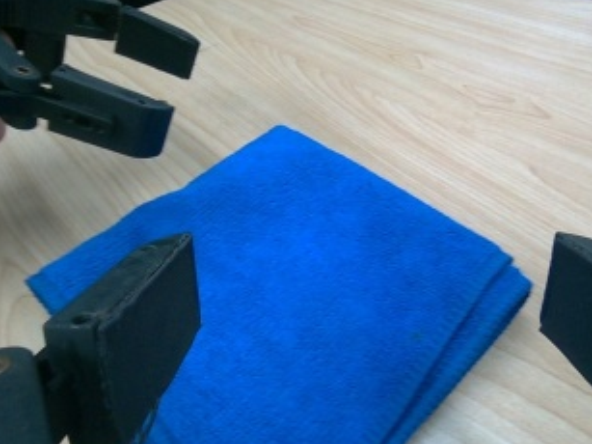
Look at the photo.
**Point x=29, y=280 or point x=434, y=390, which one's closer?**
point x=434, y=390

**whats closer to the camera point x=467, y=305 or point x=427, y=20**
point x=467, y=305

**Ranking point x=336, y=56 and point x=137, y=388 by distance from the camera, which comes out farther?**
point x=336, y=56

